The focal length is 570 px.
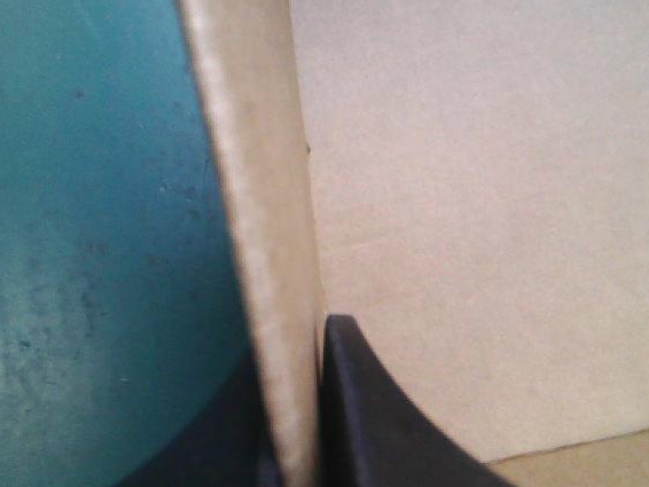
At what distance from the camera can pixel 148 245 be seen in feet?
0.677

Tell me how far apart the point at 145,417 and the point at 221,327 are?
0.145 ft

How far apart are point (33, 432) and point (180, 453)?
170 millimetres

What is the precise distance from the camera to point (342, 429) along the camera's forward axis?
8.3 centimetres

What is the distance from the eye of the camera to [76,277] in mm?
205

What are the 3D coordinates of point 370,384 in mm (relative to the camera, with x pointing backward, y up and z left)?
(-90, -22, -7)

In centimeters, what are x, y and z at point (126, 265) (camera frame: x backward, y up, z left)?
(-20.6, -0.8, 7.2)

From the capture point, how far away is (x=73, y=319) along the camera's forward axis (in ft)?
0.675

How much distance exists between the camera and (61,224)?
0.206m

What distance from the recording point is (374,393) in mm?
88

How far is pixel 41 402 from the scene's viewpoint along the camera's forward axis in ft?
0.681

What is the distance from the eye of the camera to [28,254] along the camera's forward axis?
0.203 metres

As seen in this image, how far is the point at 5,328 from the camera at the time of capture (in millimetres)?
205

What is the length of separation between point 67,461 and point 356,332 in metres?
0.156

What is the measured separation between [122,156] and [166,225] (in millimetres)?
30

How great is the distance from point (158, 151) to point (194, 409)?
3.76 inches

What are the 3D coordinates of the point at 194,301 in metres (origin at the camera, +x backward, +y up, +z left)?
(-0.208, -0.021, 0.048)
